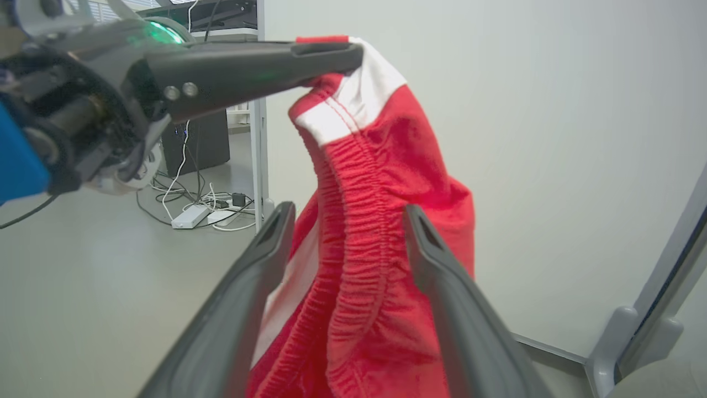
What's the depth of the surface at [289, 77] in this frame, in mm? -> Maybe 94 mm.
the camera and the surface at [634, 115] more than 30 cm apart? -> Yep.
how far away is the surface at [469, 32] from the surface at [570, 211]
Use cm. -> I get 40 cm.
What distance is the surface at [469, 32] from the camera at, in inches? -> Roughly 20 in from the viewpoint.
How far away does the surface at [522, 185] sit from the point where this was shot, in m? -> It's about 0.55 m away.
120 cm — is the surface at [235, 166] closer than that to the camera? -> Nope.
